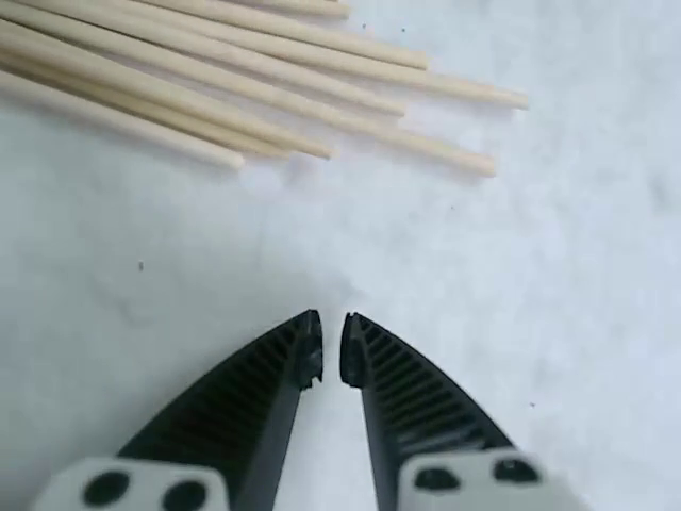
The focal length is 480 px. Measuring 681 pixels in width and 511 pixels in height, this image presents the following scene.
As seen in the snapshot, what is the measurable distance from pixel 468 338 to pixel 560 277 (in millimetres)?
38

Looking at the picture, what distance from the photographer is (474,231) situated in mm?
159

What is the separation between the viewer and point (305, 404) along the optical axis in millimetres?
143

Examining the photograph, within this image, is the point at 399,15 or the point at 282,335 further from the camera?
the point at 399,15

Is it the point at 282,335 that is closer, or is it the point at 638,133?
the point at 282,335

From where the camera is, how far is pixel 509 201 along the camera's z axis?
0.162m

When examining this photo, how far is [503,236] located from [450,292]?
26 mm

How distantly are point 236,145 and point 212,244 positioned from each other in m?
0.031

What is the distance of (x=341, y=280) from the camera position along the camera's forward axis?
0.150 meters

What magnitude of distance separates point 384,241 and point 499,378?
5.8 centimetres

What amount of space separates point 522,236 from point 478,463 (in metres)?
0.096

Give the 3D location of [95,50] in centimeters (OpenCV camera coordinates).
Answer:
(-7.9, -6.3, 14.7)

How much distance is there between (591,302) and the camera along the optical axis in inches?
6.41

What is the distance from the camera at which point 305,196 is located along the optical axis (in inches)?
5.96

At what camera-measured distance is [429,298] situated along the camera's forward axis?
0.505ft

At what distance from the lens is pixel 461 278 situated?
15.7 centimetres

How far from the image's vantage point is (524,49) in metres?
0.167

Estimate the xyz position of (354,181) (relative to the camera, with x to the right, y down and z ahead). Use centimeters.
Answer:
(0.1, -2.4, 15.4)

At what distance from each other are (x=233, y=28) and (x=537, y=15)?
10.4 cm

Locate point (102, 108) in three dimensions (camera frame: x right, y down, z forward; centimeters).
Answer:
(-7.4, -4.4, 14.2)
